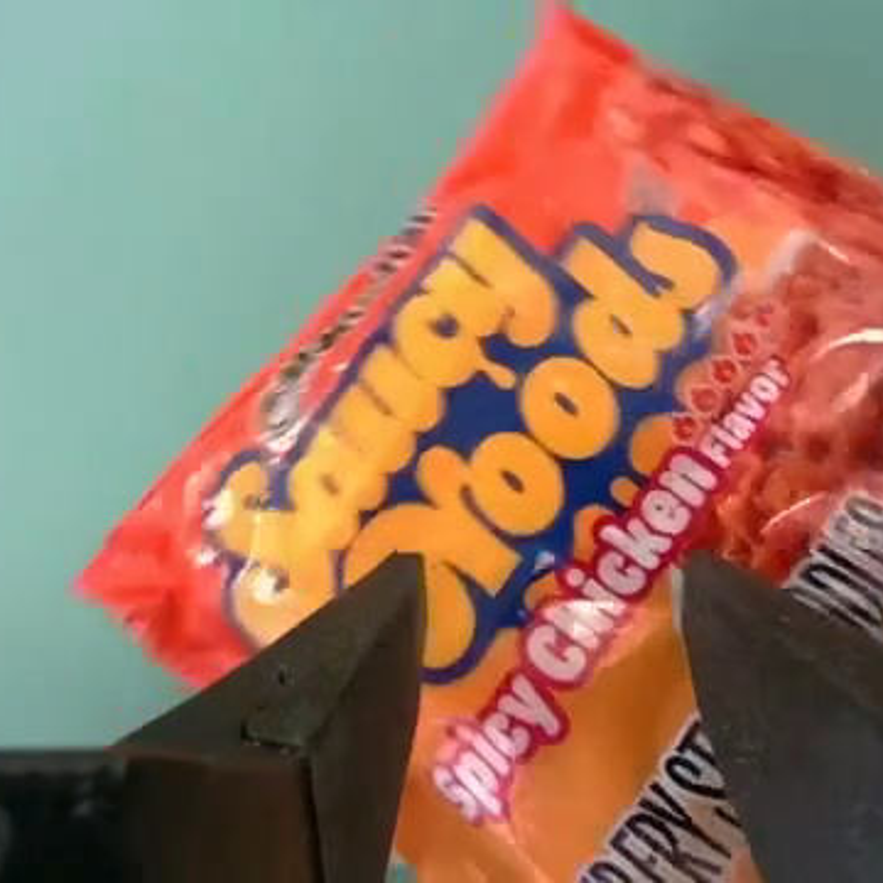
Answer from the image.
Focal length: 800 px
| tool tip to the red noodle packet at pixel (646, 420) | 3.0 centimetres |
